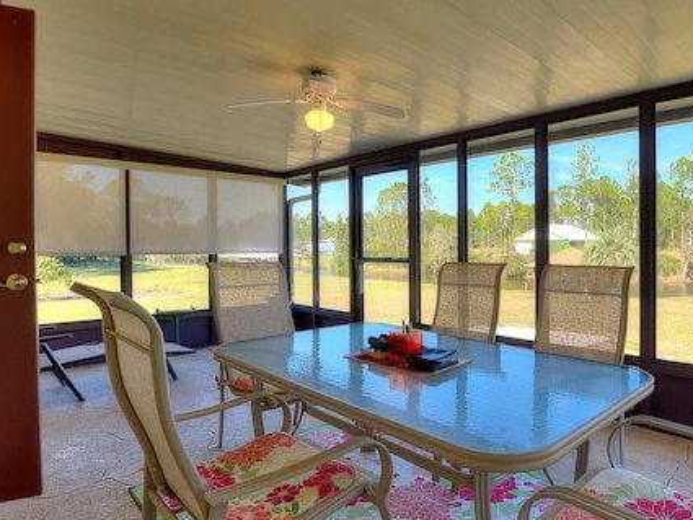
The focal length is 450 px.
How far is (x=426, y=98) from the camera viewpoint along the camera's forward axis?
305 cm

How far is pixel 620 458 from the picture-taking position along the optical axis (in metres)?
1.64

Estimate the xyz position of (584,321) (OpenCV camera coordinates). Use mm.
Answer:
(1140, 295, 1990)

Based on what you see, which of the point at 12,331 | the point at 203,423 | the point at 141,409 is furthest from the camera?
the point at 203,423

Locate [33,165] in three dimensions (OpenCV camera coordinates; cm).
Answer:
(-137, -43, 222)

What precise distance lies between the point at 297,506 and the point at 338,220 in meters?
4.32

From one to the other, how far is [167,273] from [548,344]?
4.64m

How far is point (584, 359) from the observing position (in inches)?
71.0

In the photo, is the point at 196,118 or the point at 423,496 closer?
the point at 423,496

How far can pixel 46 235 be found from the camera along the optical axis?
486cm

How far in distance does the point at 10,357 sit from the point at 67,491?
2.52 feet

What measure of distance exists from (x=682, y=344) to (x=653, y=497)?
6.69ft

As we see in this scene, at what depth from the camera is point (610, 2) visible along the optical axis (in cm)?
169

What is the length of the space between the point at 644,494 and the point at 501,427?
0.51m

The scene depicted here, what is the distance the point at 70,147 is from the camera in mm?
4921

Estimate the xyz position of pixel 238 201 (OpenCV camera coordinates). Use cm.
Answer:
(-131, -76, 594)

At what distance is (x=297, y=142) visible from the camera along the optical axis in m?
4.53

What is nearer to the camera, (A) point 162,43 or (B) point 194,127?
(A) point 162,43

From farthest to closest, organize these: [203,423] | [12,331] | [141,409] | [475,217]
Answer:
[475,217], [203,423], [12,331], [141,409]

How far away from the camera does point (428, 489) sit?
2.24 meters

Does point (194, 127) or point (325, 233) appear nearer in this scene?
point (194, 127)

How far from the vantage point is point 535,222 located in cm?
341

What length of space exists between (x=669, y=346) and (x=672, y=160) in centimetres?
126
